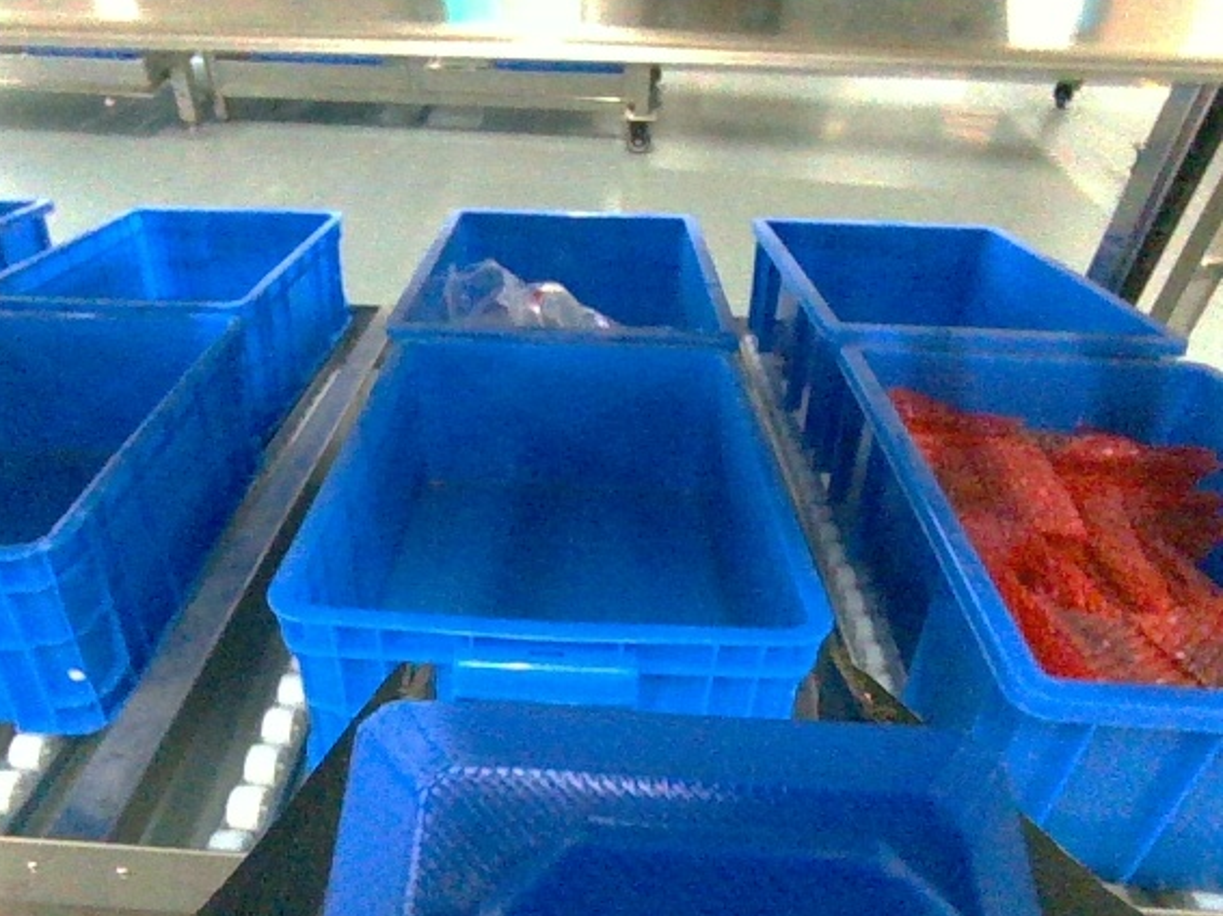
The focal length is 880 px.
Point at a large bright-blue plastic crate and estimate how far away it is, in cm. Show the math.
Pixel: (539, 854)
Endpoints: (336, 853), (1025, 853)
Apparent size = 1025 − 336 = 689 px
Physical size ≈ 5.0 cm
Distance from the camera = focal length × physical size ÷ apparent size = 880 × 5.0 ÷ 689 = 6.4 cm
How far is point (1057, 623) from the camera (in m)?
0.589
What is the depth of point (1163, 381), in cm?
84.3
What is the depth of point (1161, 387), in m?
0.845
